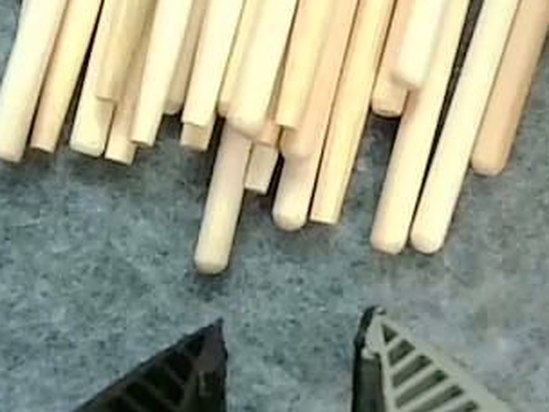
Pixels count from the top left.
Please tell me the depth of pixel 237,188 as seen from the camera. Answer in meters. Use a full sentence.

The range from the camera to pixel 237,188 is 0.127 m.

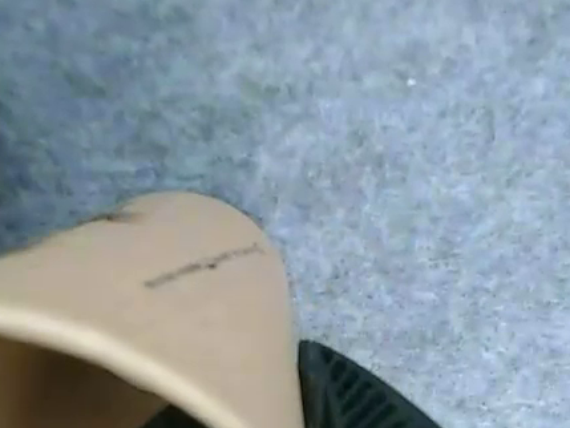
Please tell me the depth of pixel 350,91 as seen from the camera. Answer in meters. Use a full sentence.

The range from the camera to pixel 350,91 is 0.141 m.

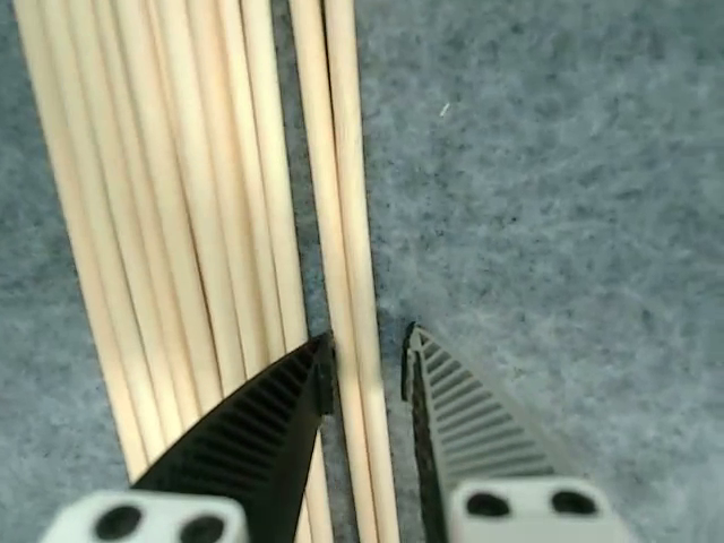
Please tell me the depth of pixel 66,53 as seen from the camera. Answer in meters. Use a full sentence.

The range from the camera to pixel 66,53 is 0.100 m.

